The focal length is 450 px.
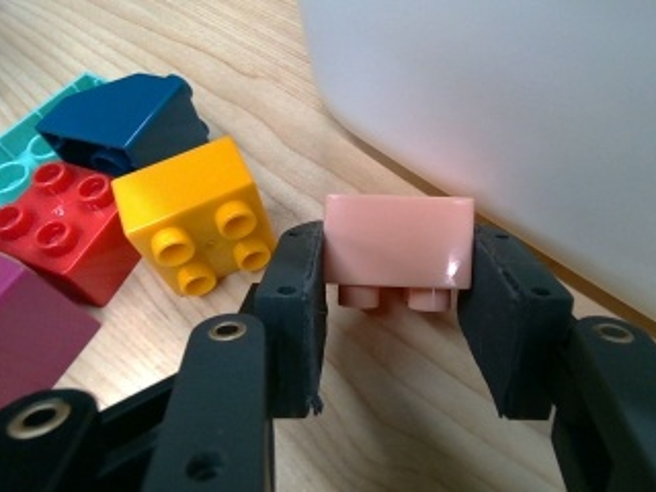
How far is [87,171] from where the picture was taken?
5.29 inches

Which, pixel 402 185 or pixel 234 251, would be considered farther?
pixel 402 185

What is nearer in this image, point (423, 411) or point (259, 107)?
point (423, 411)

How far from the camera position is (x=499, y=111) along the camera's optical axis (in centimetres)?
8.9

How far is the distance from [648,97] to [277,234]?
0.325 ft

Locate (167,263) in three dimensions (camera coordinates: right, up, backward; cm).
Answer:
(-3.8, -0.4, -10.9)

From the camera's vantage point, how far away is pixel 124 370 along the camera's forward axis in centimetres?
11.9

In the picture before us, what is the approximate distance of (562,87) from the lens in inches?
2.92

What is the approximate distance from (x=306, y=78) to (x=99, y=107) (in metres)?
0.08

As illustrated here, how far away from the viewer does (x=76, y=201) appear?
12.8cm

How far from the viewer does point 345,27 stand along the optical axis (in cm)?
10.9

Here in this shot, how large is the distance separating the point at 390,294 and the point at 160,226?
6.1 cm

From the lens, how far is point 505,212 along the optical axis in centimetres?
10.9

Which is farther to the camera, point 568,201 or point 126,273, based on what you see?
point 126,273

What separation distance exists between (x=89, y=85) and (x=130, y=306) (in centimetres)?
9.3

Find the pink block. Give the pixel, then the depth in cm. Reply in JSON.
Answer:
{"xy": [396, 244], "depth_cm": 8.9}

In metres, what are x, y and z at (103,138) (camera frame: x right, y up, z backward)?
(-0.059, 0.029, -0.122)

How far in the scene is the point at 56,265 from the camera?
117mm
